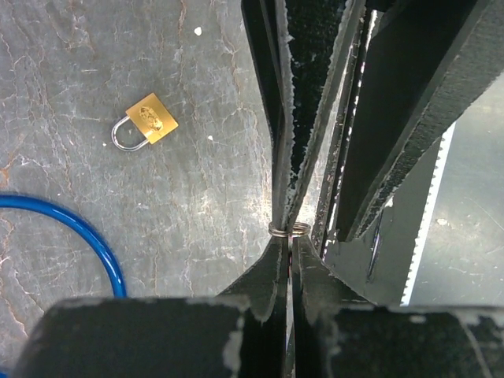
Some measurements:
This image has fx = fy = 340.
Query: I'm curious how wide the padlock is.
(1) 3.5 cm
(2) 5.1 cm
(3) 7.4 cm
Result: 1
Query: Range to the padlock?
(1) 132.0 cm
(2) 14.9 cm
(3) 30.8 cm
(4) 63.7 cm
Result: 3
